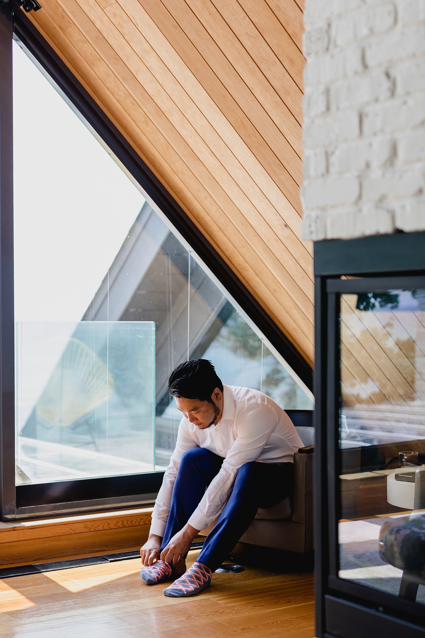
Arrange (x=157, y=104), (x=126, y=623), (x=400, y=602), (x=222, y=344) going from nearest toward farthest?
1. (x=400, y=602)
2. (x=126, y=623)
3. (x=157, y=104)
4. (x=222, y=344)

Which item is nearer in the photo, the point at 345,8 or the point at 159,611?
the point at 345,8

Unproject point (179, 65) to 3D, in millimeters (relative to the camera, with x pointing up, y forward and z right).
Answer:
(1022, 2705, -133)

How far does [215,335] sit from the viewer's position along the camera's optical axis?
12.6 feet

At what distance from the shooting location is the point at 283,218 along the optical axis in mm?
3031

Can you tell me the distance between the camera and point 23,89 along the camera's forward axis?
3.29 metres

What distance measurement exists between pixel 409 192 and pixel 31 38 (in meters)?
2.45

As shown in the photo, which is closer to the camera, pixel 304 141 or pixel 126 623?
pixel 304 141

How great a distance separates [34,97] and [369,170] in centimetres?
228

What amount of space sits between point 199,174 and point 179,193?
0.33 metres

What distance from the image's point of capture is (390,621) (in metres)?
1.55

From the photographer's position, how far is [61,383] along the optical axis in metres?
3.37

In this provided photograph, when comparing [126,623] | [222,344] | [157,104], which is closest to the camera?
[126,623]

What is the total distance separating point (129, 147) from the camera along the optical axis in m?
3.50

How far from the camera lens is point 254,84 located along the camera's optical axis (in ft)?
8.23

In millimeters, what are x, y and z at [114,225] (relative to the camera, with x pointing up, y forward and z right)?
(495, 3539, -516)

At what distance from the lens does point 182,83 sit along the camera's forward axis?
2783mm

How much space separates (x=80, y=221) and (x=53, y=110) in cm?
57

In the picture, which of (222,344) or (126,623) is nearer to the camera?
(126,623)

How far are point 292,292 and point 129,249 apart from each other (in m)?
0.90

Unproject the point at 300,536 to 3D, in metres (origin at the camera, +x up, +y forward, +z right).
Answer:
(-0.86, 2.64, 0.35)

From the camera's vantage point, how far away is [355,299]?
1.66 meters

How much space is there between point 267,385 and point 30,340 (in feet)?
4.59
